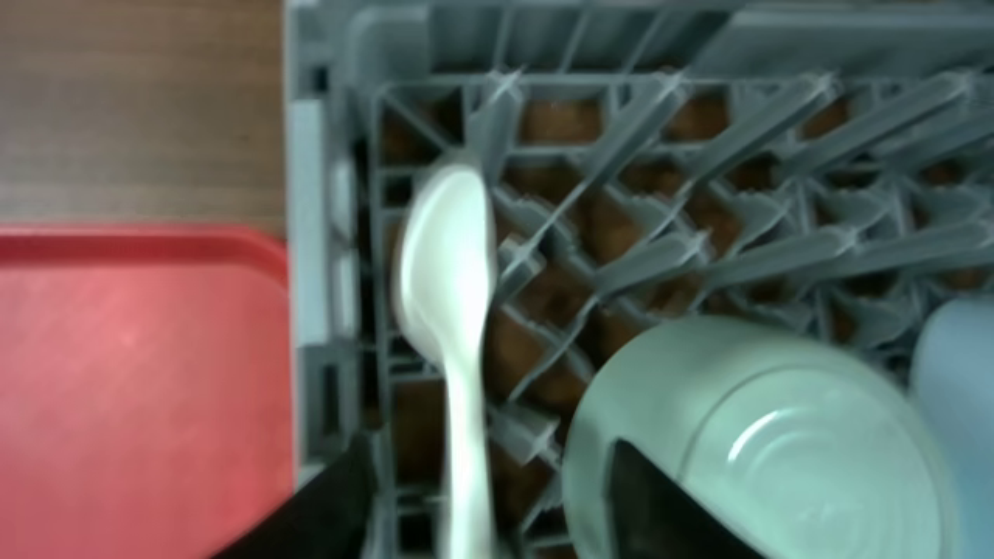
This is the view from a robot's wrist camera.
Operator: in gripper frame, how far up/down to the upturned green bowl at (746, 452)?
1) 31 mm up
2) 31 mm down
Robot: 2
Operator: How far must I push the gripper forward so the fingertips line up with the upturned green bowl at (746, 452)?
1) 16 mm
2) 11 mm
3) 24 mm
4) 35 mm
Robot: 4
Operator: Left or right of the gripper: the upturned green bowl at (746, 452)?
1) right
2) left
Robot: 1
